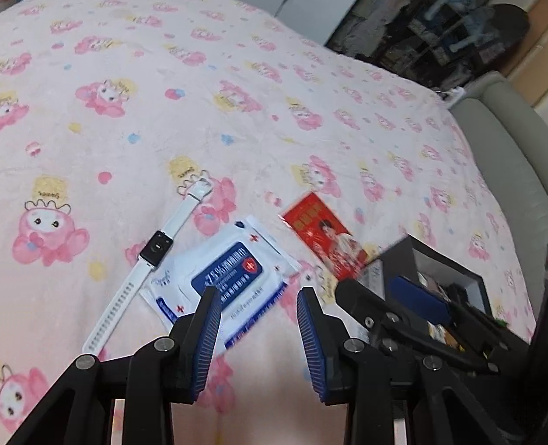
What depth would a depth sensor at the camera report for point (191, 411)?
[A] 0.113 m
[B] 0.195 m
B
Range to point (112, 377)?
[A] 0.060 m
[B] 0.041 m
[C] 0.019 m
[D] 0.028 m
A
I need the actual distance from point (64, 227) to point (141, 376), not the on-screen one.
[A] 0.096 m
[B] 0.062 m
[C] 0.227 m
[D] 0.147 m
C
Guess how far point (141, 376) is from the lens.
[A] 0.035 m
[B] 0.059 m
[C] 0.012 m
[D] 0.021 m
B
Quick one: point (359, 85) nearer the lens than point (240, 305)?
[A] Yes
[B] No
B
